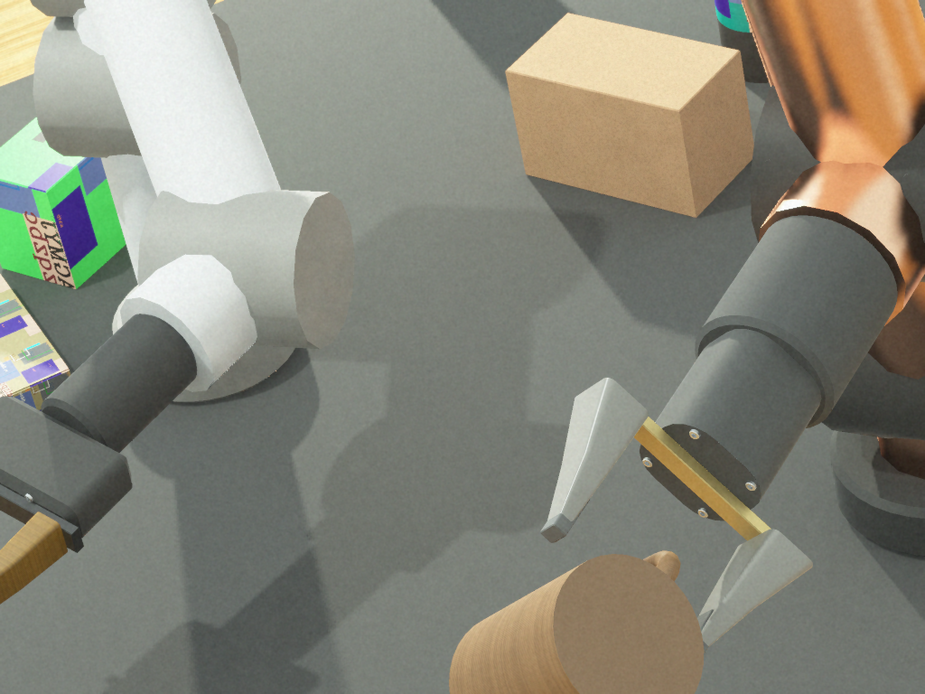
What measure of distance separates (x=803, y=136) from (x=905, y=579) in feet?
1.085

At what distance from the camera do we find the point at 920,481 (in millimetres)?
1733

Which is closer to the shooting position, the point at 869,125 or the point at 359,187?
the point at 869,125

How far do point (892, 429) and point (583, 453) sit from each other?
1.252 feet

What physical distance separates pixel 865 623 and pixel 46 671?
1.494 feet

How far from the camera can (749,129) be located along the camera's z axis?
205.0 cm

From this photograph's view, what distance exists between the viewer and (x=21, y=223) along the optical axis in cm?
207.2

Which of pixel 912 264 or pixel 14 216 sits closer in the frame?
pixel 912 264

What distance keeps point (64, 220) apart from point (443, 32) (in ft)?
1.123

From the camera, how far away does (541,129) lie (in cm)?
206.0

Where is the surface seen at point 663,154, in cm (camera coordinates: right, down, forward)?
(12.6, -12.0, 200.6)

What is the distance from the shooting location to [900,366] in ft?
5.502

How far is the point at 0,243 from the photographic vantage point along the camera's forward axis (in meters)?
2.100

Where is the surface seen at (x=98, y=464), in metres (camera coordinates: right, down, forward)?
(-0.190, 0.062, 1.675)

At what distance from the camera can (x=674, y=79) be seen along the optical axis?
200.3cm

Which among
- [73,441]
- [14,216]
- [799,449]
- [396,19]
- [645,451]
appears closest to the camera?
[645,451]

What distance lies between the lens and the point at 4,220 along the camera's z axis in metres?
2.081
